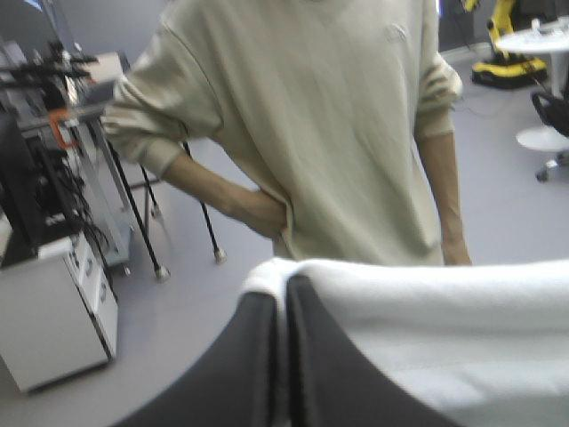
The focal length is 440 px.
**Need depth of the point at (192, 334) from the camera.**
225.9 centimeters

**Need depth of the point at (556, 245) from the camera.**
208.3 centimeters

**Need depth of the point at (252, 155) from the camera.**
75.2 centimeters

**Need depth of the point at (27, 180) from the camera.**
197.0 centimeters

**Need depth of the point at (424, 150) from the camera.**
87.6 centimeters

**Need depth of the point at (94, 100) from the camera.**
248.2 centimeters

